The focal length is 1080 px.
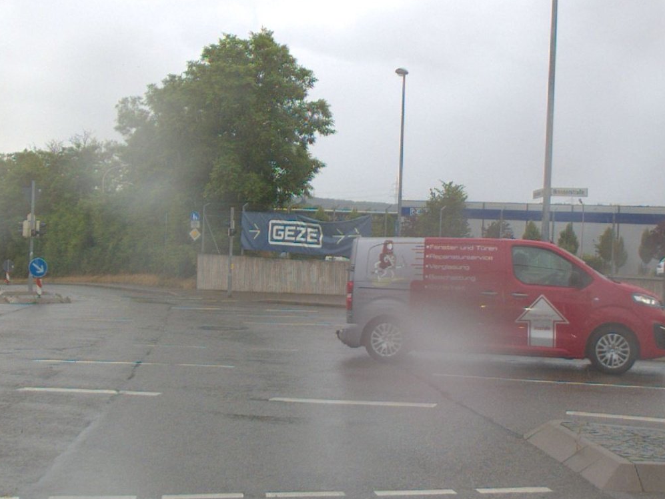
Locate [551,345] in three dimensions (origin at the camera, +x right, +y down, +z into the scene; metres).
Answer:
(3.19, 1.34, 15.73)

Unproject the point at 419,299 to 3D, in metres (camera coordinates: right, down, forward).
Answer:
(1.29, 0.71, 16.01)

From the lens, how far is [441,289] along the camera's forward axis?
15987 millimetres

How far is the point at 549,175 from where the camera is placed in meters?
20.0

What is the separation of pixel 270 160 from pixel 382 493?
1698 inches

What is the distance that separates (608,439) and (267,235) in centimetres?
3636

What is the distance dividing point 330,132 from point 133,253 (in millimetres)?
19915

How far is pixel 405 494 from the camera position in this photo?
273 inches

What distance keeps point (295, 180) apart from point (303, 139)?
2.64m

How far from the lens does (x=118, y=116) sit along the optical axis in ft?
189

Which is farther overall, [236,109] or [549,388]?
[236,109]

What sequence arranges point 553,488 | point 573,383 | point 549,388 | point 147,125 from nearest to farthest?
point 553,488
point 549,388
point 573,383
point 147,125

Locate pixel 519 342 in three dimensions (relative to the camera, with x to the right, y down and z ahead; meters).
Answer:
(2.74, 1.30, 15.79)

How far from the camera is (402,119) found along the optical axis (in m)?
39.4

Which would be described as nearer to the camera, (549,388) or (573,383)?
(549,388)

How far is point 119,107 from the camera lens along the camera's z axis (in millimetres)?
58715

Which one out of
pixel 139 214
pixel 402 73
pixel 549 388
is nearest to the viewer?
pixel 549 388

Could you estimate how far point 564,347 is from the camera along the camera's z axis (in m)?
15.7

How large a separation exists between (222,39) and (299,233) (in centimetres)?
1128

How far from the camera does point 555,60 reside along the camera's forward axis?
65.4 feet

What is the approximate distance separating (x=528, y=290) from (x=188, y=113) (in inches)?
1441

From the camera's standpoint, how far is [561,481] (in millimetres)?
7456

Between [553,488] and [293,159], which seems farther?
[293,159]
